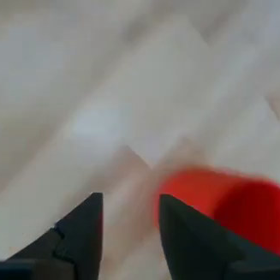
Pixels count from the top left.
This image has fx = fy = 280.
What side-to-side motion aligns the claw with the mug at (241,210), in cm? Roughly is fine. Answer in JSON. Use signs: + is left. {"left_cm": -11}
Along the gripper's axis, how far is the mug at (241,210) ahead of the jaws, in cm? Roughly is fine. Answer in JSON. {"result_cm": 13}
